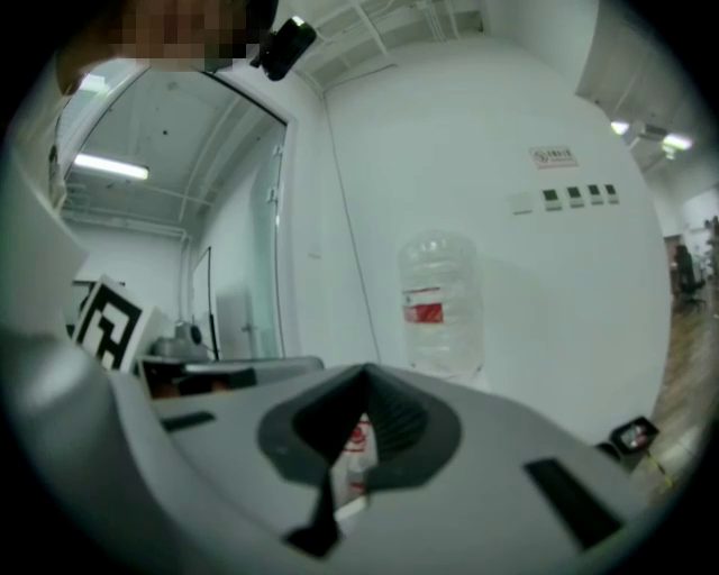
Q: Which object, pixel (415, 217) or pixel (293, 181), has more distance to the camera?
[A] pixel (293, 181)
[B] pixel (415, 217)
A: A
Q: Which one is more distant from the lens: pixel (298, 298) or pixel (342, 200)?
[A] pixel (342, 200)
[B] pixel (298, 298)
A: A
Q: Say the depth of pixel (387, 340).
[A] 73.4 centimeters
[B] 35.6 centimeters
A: A
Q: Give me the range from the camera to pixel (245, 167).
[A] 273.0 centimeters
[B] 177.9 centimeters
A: B
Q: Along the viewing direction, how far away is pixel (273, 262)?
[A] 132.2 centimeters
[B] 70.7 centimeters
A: B
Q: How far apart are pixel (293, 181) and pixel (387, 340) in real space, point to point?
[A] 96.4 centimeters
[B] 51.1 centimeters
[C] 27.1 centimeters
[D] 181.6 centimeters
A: A
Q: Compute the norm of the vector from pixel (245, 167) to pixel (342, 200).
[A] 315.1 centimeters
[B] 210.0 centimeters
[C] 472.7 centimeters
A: B
